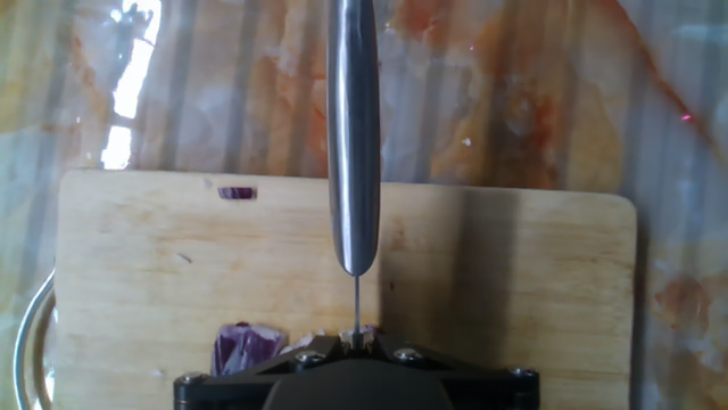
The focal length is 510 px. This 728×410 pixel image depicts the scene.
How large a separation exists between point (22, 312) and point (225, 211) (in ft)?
0.496

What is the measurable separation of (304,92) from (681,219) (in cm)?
23.7

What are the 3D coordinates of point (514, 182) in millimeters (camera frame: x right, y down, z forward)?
(88, -11, 309)

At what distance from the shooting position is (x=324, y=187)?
0.973 ft

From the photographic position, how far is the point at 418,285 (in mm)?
291

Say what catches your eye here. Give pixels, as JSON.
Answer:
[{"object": "knife", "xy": [354, 137]}]

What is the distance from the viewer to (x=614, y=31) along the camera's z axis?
30.9 cm

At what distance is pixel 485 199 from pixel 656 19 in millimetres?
151

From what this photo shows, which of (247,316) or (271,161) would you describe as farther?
(271,161)

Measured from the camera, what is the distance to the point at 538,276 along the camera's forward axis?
0.287 metres

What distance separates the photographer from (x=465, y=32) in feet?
1.032

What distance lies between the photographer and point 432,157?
31.3 cm

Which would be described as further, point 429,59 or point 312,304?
point 429,59

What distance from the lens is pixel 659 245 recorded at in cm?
30.2

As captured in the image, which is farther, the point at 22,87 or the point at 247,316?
the point at 22,87

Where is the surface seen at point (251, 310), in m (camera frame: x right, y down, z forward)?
(-0.067, 0.063, 0.296)

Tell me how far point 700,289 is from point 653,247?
0.116ft

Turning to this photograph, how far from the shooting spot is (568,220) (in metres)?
0.287
